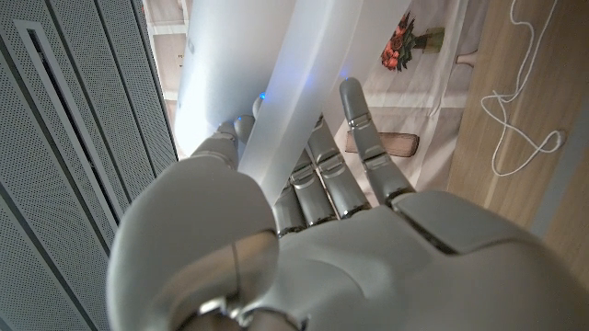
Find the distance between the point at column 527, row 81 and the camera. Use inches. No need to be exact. 10
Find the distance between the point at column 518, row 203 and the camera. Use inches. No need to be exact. 10
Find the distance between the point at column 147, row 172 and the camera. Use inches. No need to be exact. 51
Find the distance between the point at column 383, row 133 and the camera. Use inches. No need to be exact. 19
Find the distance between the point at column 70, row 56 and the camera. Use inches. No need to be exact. 38
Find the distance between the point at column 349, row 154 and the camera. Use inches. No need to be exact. 21
